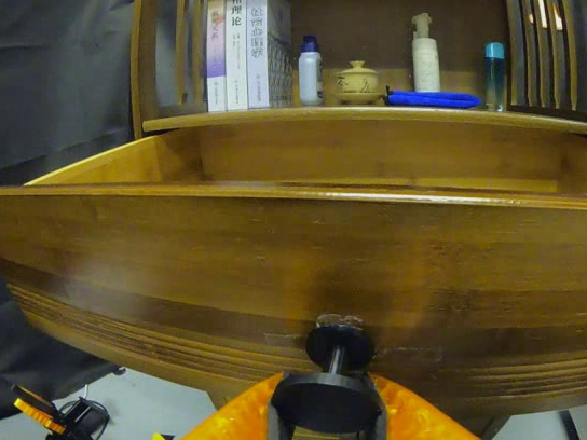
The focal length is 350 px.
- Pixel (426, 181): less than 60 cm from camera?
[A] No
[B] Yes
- B
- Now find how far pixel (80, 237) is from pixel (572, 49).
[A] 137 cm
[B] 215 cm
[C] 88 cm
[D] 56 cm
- D
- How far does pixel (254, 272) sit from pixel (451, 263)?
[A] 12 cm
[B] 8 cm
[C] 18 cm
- B
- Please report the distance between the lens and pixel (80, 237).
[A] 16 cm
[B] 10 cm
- A
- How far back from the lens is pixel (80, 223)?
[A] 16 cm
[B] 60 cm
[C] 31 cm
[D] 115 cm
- A
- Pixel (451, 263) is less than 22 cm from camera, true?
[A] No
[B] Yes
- B
